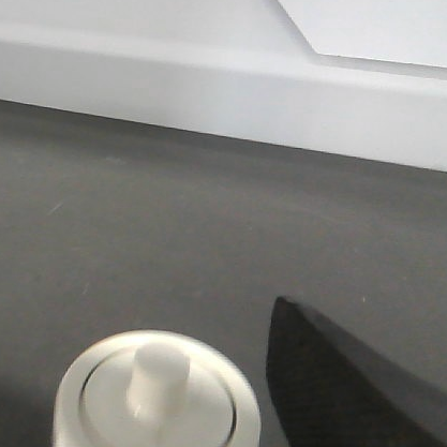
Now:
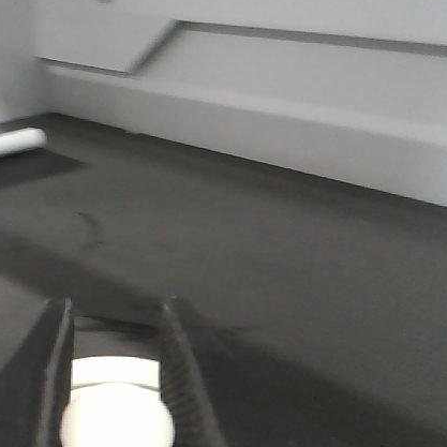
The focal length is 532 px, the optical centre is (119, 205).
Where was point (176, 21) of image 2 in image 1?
out of view
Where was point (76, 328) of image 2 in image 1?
out of view
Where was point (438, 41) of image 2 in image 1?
out of view
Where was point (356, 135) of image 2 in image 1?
[117, 62]
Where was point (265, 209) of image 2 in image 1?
[9, 158]
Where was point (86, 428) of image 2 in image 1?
out of view
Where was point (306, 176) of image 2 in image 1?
[72, 115]
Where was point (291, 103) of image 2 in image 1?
[44, 29]
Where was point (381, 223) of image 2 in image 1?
[141, 160]
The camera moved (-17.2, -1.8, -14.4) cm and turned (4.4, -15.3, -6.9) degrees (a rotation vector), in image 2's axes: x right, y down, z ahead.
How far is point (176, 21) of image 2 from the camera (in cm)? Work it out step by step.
In image 1: out of view, so can't triangulate
Depth ≈ 102.6 cm
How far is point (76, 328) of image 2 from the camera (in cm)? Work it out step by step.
In image 1: out of view, so can't triangulate
Depth ≈ 51.3 cm
